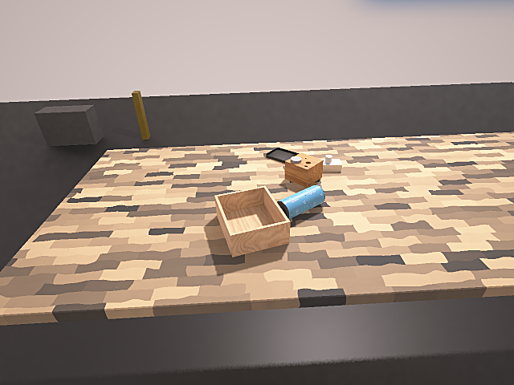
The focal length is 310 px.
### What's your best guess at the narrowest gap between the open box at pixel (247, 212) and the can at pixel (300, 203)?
Roughly 7 mm.

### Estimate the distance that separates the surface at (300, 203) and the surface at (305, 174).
Roughly 151 mm.

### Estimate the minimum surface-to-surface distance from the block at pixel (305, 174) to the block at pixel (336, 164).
Roughly 30 mm.

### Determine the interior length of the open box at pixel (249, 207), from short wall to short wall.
Roughly 153 mm.

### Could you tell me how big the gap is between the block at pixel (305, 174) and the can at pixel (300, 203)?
Roughly 57 mm.

